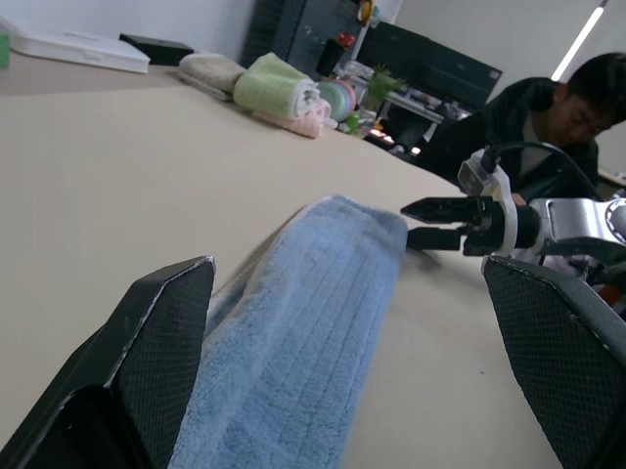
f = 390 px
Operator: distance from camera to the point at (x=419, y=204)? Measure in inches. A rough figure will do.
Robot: 16 inches
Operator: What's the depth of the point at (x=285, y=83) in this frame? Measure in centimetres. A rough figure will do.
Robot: 65 centimetres
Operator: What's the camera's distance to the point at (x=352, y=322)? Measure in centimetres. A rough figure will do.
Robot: 28 centimetres
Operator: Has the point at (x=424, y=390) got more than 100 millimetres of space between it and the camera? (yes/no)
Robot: yes
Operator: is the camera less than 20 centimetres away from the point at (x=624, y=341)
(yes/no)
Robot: yes
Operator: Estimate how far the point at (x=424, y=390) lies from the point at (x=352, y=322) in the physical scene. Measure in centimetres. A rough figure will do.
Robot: 6 centimetres
